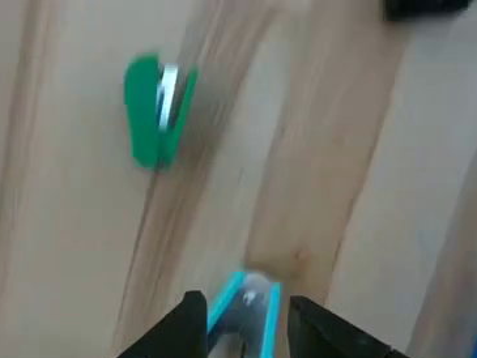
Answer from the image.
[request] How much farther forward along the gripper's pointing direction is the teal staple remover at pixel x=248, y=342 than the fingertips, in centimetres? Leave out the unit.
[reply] 5.0
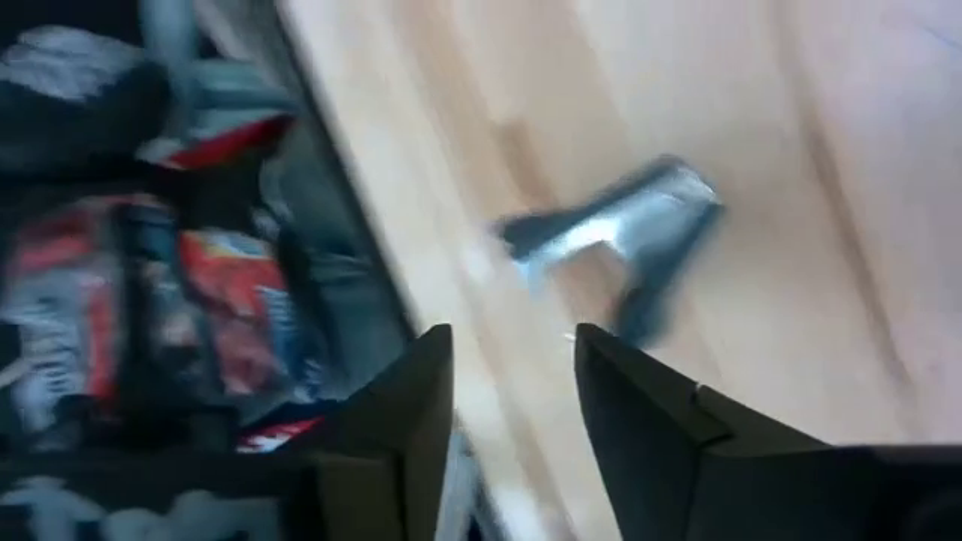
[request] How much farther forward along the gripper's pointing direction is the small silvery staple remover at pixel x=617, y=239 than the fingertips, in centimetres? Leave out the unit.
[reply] 2.9
